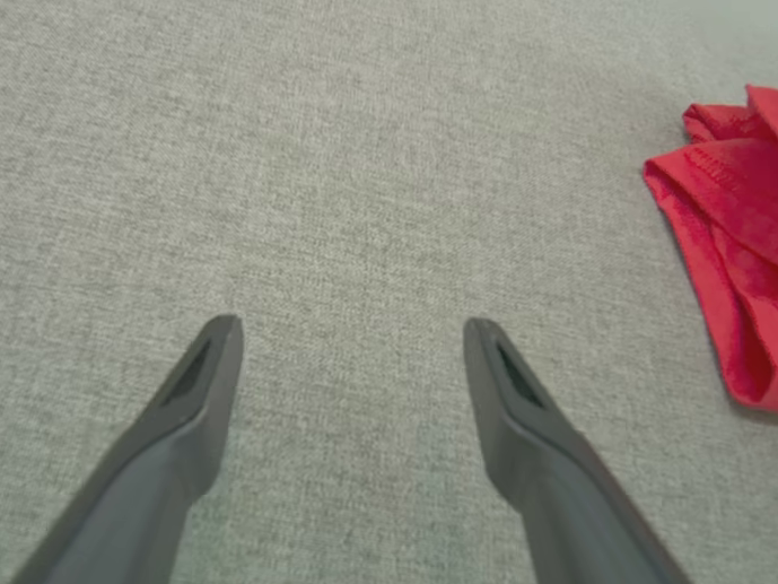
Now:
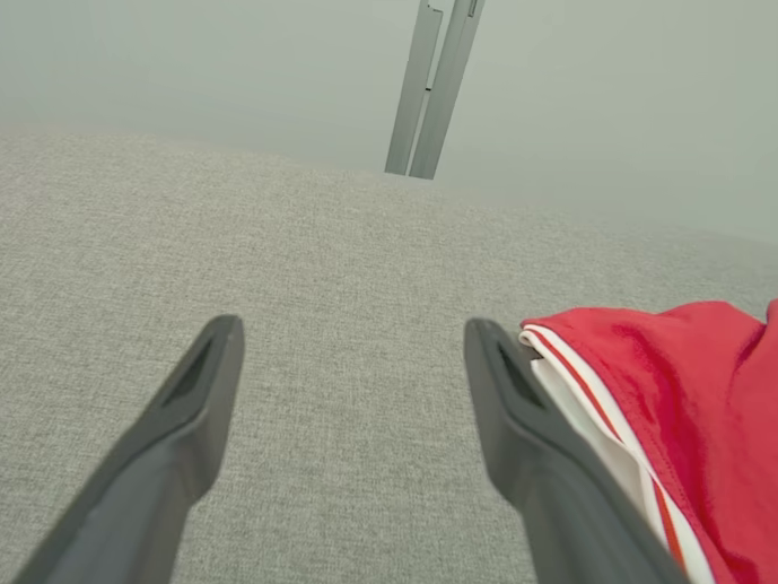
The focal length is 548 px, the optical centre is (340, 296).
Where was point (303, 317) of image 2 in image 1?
[247, 19]
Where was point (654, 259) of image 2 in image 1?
[724, 41]
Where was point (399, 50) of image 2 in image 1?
out of view
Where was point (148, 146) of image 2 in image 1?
out of view
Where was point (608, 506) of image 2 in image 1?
on the gripper
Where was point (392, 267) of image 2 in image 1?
out of view
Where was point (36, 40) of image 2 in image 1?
out of view
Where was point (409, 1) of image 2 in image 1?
out of view
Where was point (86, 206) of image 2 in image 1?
out of view
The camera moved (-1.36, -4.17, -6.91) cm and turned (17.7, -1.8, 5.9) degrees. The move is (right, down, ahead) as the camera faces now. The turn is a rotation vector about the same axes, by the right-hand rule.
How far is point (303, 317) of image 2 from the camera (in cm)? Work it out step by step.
Same point in image 1: (247, 19)
Lens distortion: small
Corrected for the turn = (247, 19) rotated by (-17.7, 1.8, -5.9) degrees = (256, 217)
Disparity in y = 217 - 317 = -100 px
Pixels from centre = 217 - 296 = -79 px
Depth = (focal length · move down - pixels from centre · move ahead) / disparity = (548 · (-4.17) - (-79) · (-6.91)) / (-100) = (-2285.16 - 545.89) / (-100) = -2831.05 / (-100) = 28.3 cm
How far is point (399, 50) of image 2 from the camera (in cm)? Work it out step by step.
Same point in image 1: out of view, so can't triangulate
Depth ≈ 73.3 cm
